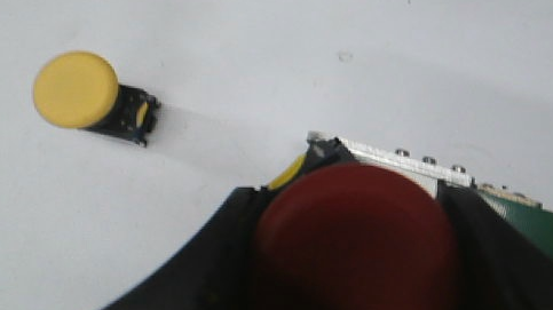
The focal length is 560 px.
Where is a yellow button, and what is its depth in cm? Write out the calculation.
Position in the image: (77, 86)
Opposite edges: (76, 52), (76, 127)
Size in pixels = 127 - 52 = 75 px
True size ≈ 3.6 cm
Depth = focal length * true size / size in pixels = 560 * 3.6 / 75 = 26.9 cm
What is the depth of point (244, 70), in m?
0.342
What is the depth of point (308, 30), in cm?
35.1
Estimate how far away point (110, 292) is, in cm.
30.8
